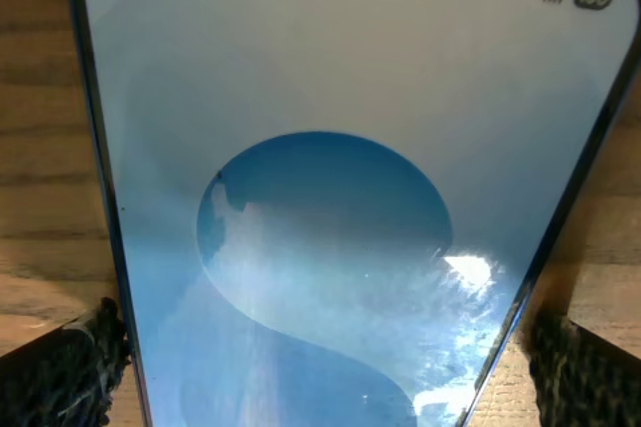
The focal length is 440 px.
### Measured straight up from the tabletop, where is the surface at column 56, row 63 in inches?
0.0

